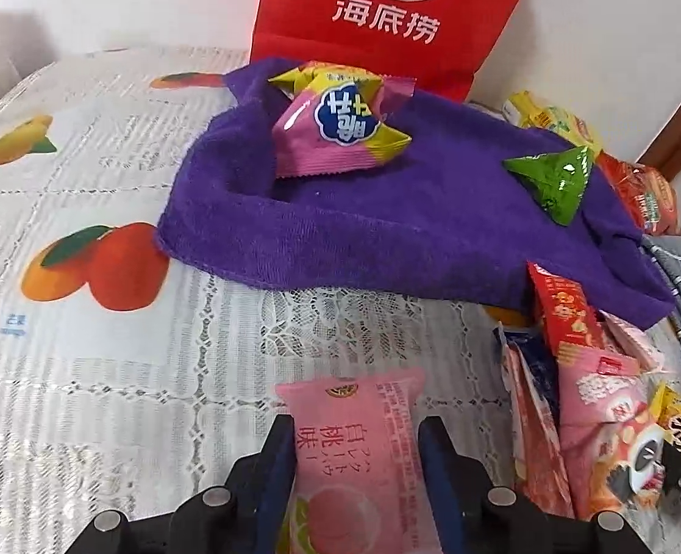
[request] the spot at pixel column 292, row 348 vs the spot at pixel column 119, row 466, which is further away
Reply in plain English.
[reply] Between the spot at pixel column 292, row 348 and the spot at pixel column 119, row 466, the one lying at greater depth is the spot at pixel column 292, row 348.
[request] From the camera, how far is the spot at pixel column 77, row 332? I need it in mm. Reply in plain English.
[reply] Seen from the camera, the spot at pixel column 77, row 332 lies at a depth of 130mm.
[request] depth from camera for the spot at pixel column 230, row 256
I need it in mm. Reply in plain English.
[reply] The distance from the camera to the spot at pixel column 230, row 256 is 159mm.
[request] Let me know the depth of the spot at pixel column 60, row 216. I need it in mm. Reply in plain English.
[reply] Relative to the camera, the spot at pixel column 60, row 216 sits at a depth of 166mm.
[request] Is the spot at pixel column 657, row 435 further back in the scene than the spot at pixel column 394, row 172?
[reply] no
